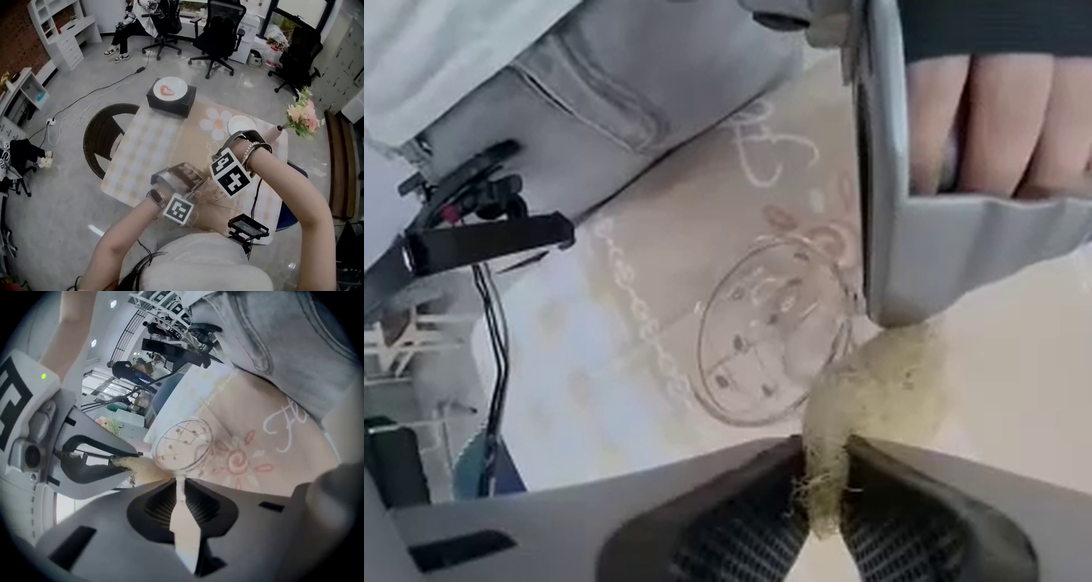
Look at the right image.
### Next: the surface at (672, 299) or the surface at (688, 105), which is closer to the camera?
The surface at (688, 105).

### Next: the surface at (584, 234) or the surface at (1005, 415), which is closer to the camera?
The surface at (1005, 415).

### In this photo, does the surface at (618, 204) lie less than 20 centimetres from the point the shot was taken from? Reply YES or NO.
NO.

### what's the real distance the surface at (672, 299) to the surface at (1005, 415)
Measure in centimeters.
26.7 centimetres.

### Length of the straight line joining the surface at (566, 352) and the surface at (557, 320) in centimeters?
3.1 centimetres.

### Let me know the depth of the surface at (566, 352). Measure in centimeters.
32.2 centimetres.

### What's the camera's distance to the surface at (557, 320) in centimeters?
32.9 centimetres.

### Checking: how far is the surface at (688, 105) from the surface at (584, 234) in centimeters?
15.5 centimetres.

